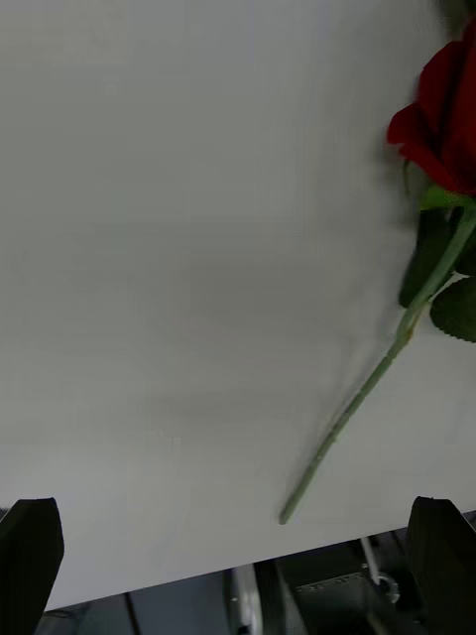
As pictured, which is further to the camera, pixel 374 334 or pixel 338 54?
pixel 374 334

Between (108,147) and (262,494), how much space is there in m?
0.234

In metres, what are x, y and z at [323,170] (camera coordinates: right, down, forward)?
(0.038, -0.065, 0.170)

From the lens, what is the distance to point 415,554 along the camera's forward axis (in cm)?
9.6

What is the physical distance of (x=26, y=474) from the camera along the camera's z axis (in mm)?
217

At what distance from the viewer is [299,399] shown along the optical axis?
23.3cm

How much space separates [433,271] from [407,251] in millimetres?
24

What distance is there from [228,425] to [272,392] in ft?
0.108

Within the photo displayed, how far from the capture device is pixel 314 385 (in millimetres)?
231

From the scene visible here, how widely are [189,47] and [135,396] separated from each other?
160 millimetres

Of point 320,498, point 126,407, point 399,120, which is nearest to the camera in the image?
point 399,120

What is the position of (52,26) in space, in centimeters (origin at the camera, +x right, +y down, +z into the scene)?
(-6.1, -9.7, 12.8)

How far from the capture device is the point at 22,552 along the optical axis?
85 mm

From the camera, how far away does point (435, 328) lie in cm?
22.9

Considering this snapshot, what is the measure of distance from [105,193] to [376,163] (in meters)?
0.118

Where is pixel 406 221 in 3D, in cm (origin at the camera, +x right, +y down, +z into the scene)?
(8.4, -4.7, 19.1)

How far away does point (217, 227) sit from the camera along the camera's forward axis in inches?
6.80

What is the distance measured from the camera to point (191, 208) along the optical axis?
0.166 meters

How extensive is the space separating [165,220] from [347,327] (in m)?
0.114

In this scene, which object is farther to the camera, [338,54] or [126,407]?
[126,407]

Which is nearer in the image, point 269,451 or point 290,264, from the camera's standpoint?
point 290,264

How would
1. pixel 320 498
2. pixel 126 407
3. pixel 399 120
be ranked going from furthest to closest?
pixel 320 498, pixel 126 407, pixel 399 120

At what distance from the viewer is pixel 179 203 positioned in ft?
0.539
